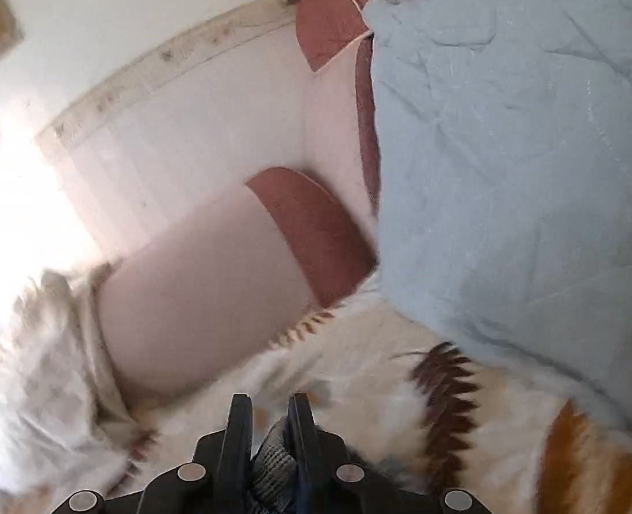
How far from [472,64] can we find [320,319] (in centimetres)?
36.9

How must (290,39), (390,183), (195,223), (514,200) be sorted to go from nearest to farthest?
1. (514,200)
2. (390,183)
3. (195,223)
4. (290,39)

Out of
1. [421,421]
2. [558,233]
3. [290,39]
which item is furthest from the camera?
[290,39]

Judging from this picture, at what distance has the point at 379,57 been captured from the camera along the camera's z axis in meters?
0.345

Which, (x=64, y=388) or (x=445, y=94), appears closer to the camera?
(x=445, y=94)

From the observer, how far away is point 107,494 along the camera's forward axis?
31.0cm

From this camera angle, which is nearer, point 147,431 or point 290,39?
point 147,431

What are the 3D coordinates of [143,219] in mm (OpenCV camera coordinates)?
(-369, -91, 706)

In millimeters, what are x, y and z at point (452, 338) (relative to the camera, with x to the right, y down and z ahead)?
(136, 75, 326)

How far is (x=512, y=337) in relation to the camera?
0.860 feet

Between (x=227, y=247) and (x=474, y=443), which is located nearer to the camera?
(x=474, y=443)

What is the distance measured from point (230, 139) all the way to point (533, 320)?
2.167 ft

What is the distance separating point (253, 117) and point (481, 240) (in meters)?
0.586

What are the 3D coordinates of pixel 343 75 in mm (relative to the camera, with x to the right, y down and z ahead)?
(51, -286, 508)

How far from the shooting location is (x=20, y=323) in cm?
44.6

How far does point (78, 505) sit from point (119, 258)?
0.773 metres

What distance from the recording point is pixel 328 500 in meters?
0.061

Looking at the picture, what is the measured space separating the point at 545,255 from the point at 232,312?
406 millimetres

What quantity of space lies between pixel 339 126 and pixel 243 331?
0.349 meters

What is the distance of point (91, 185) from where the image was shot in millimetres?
659

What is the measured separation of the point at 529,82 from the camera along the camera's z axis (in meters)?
0.186

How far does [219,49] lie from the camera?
2.173 feet

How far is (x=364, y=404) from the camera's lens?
310 millimetres
